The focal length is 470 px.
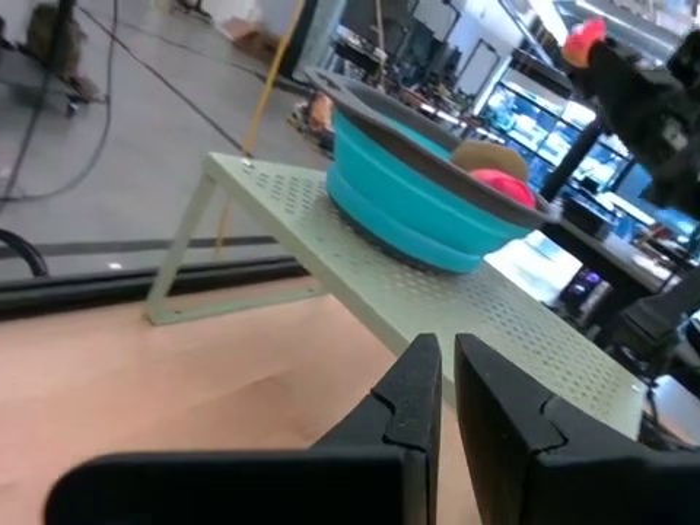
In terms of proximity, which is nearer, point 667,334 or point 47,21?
point 667,334

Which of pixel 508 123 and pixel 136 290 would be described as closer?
pixel 136 290

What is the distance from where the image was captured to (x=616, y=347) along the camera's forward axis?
0.668 metres

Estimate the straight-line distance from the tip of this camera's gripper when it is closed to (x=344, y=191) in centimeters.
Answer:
24.0

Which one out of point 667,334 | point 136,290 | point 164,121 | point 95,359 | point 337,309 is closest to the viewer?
point 95,359

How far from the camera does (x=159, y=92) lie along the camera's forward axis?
3651 millimetres

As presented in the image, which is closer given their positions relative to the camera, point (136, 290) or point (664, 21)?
point (136, 290)

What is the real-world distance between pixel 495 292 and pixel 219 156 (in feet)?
0.770

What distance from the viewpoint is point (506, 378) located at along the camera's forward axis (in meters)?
0.078

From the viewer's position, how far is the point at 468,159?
1.276ft

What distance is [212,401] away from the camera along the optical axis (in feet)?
1.173

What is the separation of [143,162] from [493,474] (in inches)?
111.48

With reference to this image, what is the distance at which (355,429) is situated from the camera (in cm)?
6.4

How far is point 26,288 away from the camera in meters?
0.342

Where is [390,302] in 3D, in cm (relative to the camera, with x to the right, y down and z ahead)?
(2.4, 2.3, 27.5)

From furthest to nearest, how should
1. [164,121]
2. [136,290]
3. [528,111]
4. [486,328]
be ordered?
[528,111]
[164,121]
[136,290]
[486,328]

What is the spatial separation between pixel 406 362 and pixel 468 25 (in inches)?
184.00

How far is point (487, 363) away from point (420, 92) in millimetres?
4661

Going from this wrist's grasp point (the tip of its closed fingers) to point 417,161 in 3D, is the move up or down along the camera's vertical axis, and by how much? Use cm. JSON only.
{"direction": "up", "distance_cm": 8.0}

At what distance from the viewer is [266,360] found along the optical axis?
0.421 m

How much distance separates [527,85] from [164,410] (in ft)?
14.270

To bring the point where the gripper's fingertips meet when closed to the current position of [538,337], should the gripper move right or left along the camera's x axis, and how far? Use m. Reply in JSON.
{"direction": "right", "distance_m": 0.120}

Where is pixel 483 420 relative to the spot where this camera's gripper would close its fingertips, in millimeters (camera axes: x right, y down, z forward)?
(1, 6, -30)

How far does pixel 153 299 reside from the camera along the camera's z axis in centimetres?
39.0

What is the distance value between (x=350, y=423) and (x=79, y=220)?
215.8 centimetres

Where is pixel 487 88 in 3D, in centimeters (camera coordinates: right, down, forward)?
(124.9, -157.3, 415.9)

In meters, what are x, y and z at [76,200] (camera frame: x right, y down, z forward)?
(-1.107, -0.252, 2.048)
